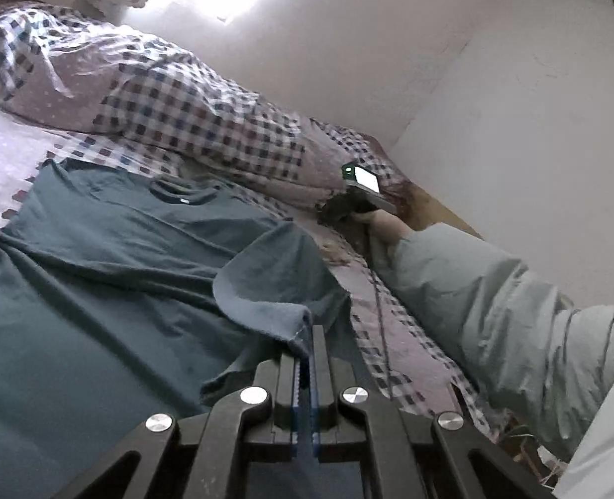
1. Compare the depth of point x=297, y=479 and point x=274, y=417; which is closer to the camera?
point x=274, y=417
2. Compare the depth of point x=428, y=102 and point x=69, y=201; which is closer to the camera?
point x=69, y=201
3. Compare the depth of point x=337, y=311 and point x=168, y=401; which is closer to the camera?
point x=168, y=401
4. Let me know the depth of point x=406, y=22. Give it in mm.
1251
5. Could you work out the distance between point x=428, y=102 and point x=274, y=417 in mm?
1948
